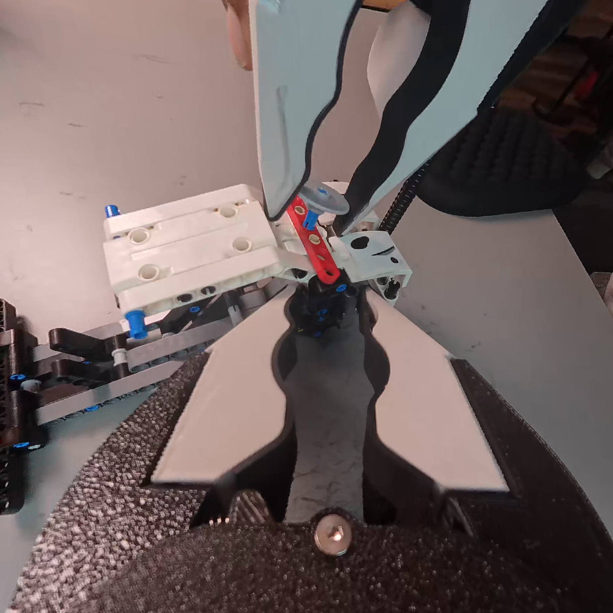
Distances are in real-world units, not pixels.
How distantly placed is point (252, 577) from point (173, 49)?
17.05 inches

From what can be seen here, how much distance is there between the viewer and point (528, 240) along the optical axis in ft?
0.86

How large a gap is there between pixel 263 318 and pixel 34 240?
0.607 feet

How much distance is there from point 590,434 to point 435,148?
0.643ft

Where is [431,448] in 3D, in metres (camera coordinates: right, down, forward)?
(0.027, 0.030, 0.066)

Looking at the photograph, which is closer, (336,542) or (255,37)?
(336,542)

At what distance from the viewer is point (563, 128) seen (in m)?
1.77

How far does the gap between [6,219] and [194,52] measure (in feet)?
0.81

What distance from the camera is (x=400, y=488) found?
2.62 inches

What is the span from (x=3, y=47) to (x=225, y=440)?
0.42 meters

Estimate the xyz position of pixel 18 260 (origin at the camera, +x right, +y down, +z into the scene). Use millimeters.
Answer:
(-165, -25, 206)

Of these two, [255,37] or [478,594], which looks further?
[255,37]

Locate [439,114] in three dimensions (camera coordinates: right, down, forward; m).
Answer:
(0.042, -0.060, 0.103)

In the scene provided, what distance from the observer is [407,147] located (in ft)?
0.36

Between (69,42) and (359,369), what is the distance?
1.290ft

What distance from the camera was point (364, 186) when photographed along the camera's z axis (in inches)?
4.88

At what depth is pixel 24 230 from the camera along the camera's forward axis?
8.57 inches

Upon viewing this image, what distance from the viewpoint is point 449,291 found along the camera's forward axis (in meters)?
0.23

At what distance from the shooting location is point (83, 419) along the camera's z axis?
164 mm

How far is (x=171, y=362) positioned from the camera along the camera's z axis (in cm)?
15.7
